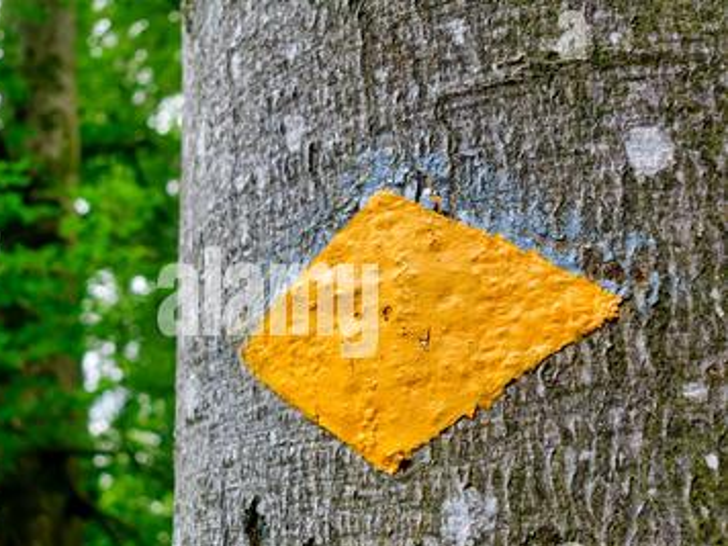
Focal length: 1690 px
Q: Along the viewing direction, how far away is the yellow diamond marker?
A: 59.6 cm
